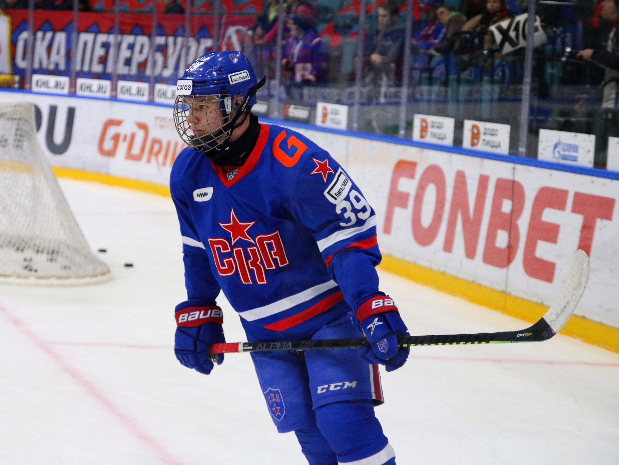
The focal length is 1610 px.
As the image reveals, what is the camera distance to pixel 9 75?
18733 millimetres

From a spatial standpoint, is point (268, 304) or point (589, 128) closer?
point (268, 304)

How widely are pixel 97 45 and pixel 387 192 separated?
26.6ft

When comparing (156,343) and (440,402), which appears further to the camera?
(156,343)

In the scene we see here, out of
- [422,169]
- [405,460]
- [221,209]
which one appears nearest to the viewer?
[221,209]

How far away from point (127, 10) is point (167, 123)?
2358 mm

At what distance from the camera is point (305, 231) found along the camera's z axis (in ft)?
12.4

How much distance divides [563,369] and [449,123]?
3233 millimetres

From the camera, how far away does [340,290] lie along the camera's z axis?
150 inches

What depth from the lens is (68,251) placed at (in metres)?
9.67

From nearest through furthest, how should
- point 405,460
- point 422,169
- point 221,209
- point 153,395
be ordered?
point 221,209 < point 405,460 < point 153,395 < point 422,169

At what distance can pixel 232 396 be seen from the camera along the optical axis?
20.8ft

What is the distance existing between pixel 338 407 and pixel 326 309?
363mm

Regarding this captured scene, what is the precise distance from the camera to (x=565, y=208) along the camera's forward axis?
8141 millimetres

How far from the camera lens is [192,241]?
13.5 feet

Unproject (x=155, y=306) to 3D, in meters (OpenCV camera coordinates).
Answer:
(-0.85, 0.41, 8.82)

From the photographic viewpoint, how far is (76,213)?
13.8m

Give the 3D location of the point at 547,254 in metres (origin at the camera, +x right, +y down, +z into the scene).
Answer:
(1.22, 0.11, 8.27)

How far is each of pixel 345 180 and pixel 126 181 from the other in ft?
43.4

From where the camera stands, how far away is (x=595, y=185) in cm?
784

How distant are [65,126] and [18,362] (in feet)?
35.5

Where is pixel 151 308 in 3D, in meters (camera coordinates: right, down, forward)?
(-0.86, 0.41, 8.76)

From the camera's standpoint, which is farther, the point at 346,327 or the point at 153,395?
the point at 153,395
